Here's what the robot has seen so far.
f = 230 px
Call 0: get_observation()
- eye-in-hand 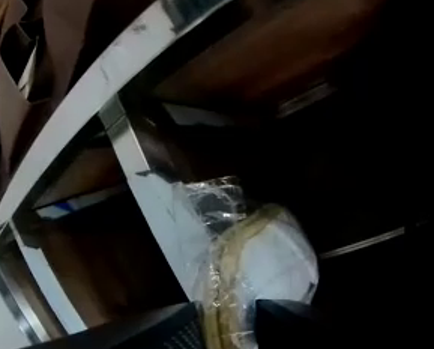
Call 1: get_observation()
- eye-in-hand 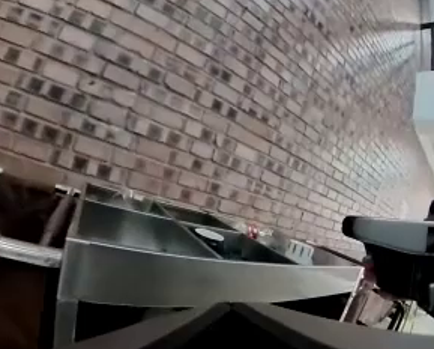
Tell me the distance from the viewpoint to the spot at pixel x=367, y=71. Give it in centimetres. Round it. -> 134 cm
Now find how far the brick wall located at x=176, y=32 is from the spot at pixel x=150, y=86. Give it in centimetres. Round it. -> 22 cm
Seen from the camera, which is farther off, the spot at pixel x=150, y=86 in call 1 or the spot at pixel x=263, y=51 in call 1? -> the spot at pixel x=263, y=51 in call 1
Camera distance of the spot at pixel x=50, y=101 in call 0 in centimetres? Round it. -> 16 cm
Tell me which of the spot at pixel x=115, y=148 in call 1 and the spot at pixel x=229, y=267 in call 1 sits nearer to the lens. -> the spot at pixel x=229, y=267 in call 1
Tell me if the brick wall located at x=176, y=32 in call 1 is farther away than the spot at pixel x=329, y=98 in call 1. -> nope
